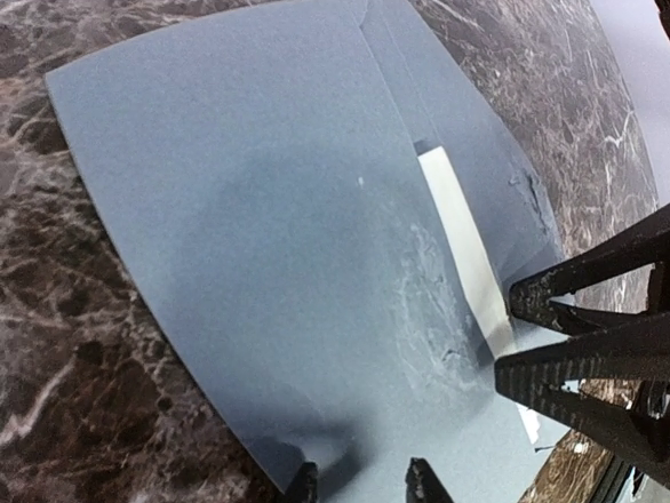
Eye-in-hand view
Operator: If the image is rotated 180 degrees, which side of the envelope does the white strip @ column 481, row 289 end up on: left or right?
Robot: left
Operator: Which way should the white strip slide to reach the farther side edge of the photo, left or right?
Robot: left
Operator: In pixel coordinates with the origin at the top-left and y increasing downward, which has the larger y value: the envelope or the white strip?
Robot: the white strip
